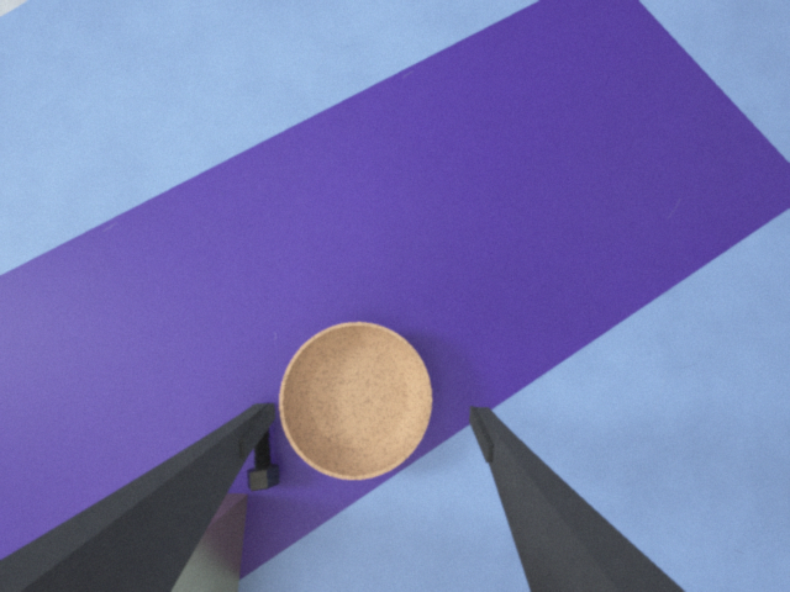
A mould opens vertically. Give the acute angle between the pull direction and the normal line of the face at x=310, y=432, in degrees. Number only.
49
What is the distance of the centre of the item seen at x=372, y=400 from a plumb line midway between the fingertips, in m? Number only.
0.011
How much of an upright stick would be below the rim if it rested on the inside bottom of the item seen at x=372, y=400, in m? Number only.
0.017
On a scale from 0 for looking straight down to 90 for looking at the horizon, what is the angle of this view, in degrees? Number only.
12
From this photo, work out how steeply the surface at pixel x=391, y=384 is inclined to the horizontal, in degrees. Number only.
0
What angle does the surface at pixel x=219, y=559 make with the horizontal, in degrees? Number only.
90
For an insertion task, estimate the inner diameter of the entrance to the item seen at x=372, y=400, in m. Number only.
0.080
